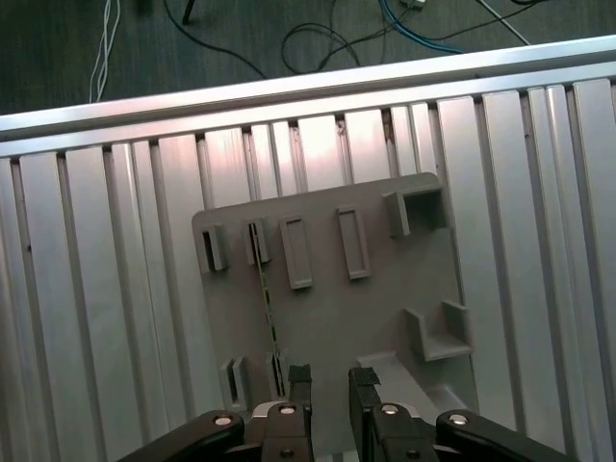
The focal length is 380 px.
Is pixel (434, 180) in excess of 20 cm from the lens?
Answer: Yes
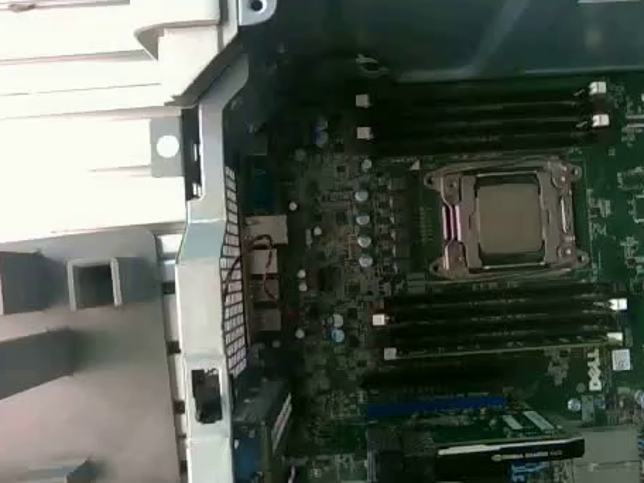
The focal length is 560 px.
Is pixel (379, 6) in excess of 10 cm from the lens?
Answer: Yes
